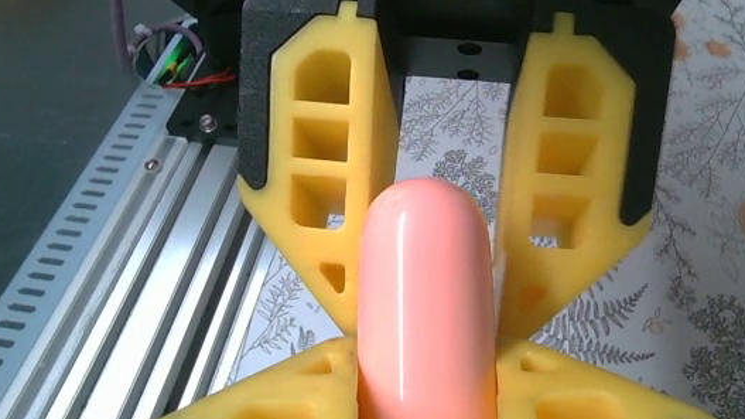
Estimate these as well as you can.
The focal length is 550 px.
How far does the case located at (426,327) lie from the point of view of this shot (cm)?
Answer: 7.7 cm
